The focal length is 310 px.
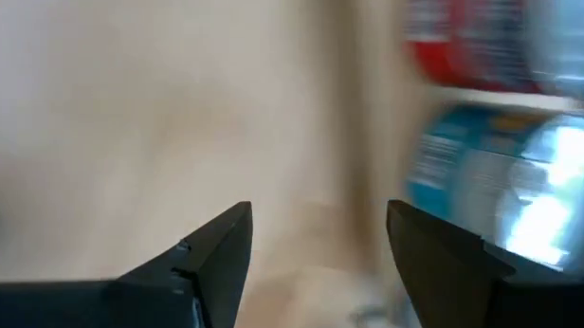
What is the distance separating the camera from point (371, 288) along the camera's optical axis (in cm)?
27.7

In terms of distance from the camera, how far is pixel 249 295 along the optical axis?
22.4 centimetres

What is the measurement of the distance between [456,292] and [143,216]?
16.4 cm

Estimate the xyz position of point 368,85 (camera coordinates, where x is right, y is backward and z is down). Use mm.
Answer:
(42, -170, -43)

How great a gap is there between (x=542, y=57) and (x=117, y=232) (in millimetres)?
218

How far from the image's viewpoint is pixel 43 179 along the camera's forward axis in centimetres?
15.1

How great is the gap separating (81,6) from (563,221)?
26.0 centimetres

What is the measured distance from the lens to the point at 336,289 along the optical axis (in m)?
0.260

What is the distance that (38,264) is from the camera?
0.161 m

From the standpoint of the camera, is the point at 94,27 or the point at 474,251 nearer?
the point at 474,251

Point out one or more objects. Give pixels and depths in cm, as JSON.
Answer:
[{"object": "teal tin", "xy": [500, 182], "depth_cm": 14.2}]

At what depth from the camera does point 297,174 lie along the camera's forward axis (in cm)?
21.3

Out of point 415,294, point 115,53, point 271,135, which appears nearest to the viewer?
point 415,294

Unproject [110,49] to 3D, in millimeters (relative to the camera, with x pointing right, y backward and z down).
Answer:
(-89, -148, -56)

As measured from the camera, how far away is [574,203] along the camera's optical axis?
16.1cm

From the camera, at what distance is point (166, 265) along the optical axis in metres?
0.062

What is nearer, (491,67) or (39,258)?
(491,67)

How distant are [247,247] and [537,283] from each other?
0.226 ft
